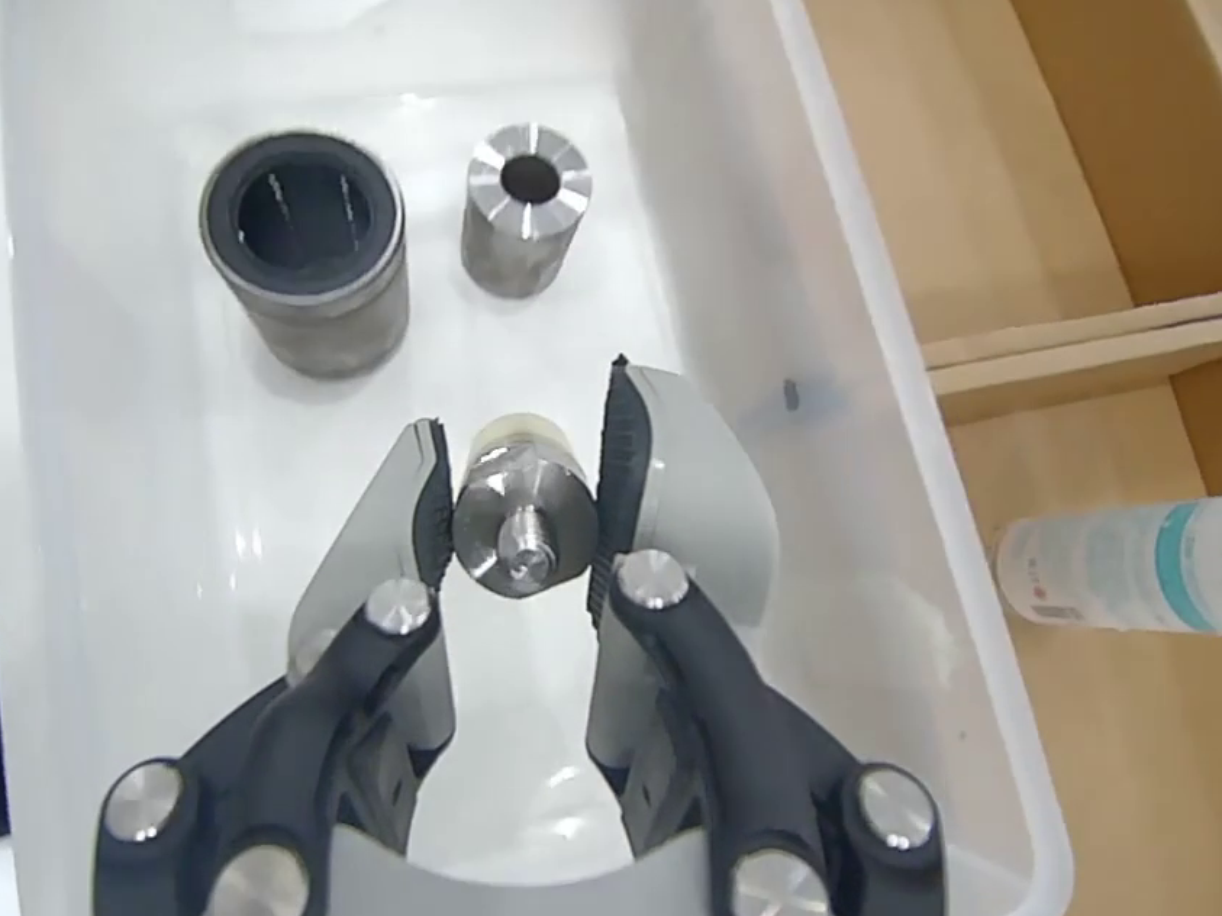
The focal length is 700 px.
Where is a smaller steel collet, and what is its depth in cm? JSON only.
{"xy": [526, 210], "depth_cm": 20.7}
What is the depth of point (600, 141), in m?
0.273
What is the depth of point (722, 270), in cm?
22.8
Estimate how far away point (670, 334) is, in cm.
25.9
